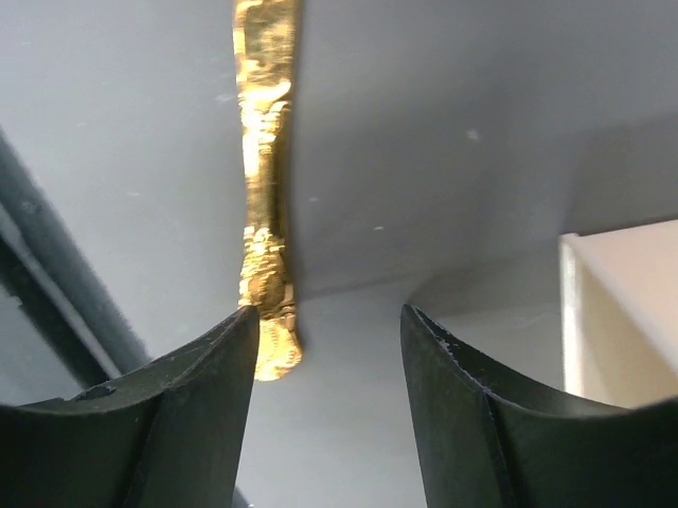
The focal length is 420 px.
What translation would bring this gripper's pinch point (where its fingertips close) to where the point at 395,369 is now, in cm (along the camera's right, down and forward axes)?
(2.6, 2.5, 1.6)

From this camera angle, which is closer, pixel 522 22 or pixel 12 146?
pixel 522 22

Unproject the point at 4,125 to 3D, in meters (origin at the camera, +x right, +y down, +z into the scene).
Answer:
(-0.108, -0.043, 0.133)

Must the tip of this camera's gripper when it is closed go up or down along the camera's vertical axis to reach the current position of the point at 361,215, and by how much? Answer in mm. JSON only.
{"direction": "up", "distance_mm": 34}

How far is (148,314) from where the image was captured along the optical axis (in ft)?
0.541

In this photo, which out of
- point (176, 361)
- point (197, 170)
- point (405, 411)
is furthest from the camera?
point (405, 411)

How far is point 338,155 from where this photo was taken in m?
0.127

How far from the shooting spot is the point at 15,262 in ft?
0.549

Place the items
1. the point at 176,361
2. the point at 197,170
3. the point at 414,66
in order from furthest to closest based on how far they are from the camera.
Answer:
the point at 197,170 > the point at 414,66 > the point at 176,361

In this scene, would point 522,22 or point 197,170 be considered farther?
point 197,170

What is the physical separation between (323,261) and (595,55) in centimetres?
9.8

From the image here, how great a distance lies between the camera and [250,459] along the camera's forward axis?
20.1 centimetres

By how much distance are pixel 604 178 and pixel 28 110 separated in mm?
179

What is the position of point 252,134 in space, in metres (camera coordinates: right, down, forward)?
(-0.026, -0.037, 0.126)

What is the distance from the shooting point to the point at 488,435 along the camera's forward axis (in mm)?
65

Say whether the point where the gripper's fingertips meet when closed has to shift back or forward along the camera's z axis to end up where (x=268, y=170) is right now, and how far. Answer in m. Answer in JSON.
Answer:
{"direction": "back", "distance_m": 0.018}

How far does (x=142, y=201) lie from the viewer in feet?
0.464

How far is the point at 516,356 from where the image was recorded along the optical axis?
156 mm

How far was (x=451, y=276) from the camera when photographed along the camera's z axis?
5.63 inches

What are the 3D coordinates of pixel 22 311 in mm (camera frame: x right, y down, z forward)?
(-130, 22, 169)

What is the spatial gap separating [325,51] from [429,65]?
0.094 feet

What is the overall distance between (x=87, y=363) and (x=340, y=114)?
0.160m

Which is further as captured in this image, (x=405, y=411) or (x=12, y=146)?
(x=405, y=411)

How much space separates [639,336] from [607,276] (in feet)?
0.073

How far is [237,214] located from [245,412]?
0.064 meters

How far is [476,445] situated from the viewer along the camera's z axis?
0.071 metres

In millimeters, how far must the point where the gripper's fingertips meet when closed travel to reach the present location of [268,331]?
26
